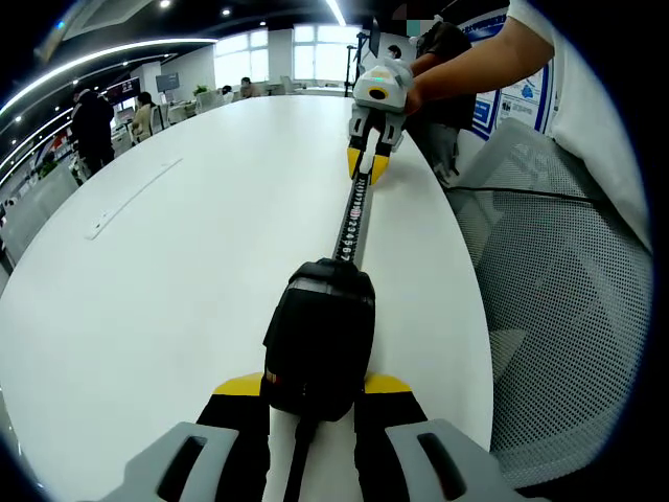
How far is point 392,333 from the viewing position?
0.556ft

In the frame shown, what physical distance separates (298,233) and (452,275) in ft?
0.58

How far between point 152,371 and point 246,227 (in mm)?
189

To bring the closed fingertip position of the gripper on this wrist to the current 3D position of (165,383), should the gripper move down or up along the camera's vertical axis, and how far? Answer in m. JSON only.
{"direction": "down", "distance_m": 0.039}

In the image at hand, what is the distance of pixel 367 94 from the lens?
240mm

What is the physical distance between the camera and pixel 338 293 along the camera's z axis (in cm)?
9.0

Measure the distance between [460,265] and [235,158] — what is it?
1.448 feet

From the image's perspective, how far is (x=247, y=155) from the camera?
0.41 meters

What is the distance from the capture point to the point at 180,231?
246 millimetres

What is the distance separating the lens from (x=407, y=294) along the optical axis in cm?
19.4

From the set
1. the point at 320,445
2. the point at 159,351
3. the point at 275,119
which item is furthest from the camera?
the point at 275,119

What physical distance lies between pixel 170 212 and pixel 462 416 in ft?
1.40

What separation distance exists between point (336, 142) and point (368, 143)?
8.0 cm

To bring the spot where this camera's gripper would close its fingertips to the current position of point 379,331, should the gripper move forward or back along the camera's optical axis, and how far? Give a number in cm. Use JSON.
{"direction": "forward", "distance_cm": 5.5}

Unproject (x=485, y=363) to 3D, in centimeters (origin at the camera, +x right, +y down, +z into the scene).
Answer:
(14.7, 8.9, 14.4)

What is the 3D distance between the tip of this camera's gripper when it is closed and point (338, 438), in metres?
0.06

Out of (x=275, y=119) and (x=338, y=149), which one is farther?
(x=275, y=119)

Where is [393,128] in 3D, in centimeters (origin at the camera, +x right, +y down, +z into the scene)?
(11.1, -21.4, 28.6)

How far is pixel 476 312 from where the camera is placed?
0.18 m

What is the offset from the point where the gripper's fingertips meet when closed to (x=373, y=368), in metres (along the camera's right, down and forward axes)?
(0.035, 0.019, 0.034)

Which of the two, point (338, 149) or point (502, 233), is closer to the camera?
point (502, 233)

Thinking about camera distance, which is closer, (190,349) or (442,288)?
(190,349)

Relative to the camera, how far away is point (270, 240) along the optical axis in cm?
23.5

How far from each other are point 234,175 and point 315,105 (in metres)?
0.84

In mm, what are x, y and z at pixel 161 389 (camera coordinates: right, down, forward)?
(-133, 103, 124)

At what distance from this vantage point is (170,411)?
11.4cm

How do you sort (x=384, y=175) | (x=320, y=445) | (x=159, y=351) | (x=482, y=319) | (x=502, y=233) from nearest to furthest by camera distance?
1. (x=320, y=445)
2. (x=159, y=351)
3. (x=482, y=319)
4. (x=502, y=233)
5. (x=384, y=175)
